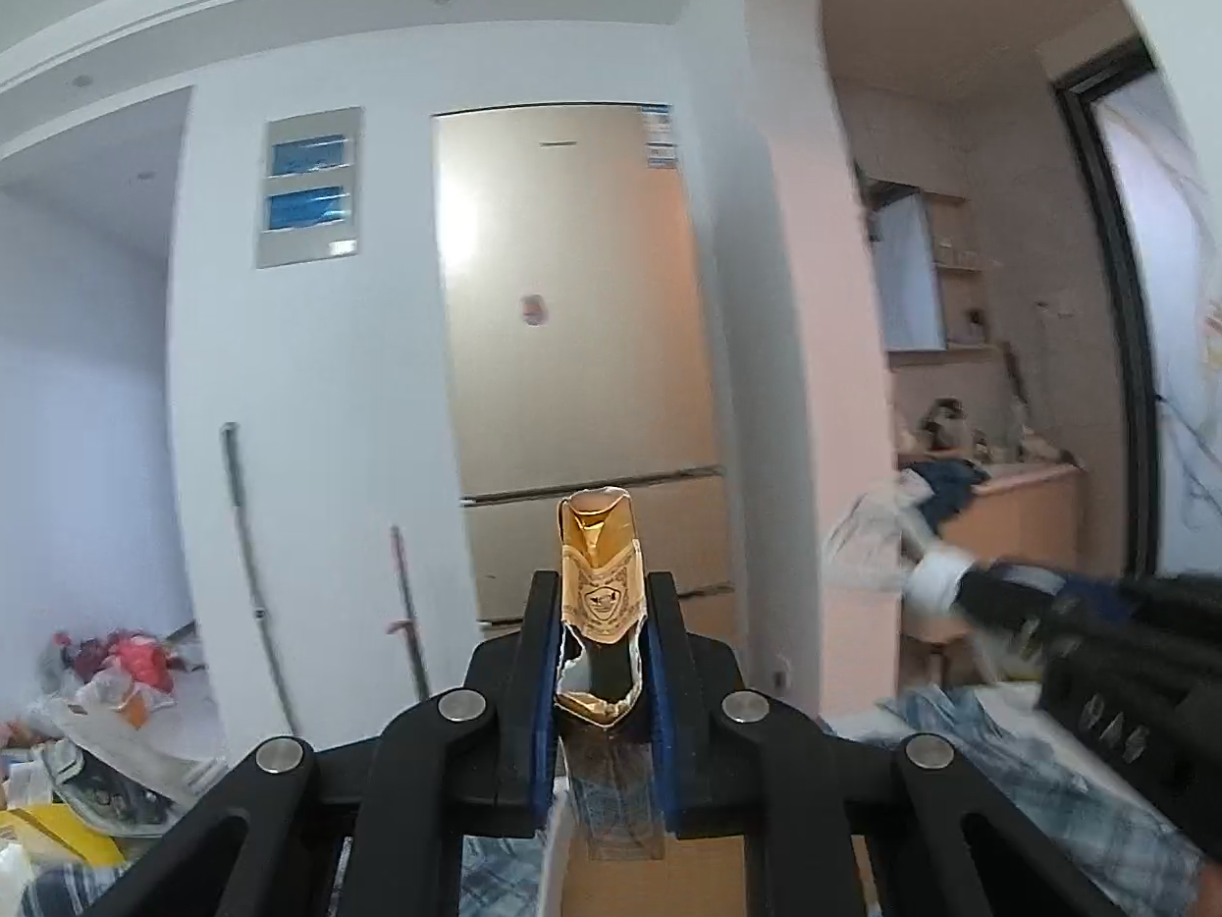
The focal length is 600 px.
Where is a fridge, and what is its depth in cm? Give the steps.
Position in the image: (583, 380)
Edges: (447, 374), (704, 341)
Apparent size = √((704 − 447)² + (374 − 341)²) = 259 px
True size ≈ 51.2 cm
Distance from the camera = focal length × true size ÷ apparent size = 600 × 51.2 ÷ 259 = 118.6 cm
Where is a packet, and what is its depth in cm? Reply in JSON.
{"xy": [600, 596], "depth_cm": 10.0}
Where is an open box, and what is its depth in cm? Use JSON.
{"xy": [652, 900], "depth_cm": 32.5}
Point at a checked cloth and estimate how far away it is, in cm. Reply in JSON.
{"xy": [1044, 792], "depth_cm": 29.0}
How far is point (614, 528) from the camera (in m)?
0.111
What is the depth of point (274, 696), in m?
1.487
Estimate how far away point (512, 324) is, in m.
1.137
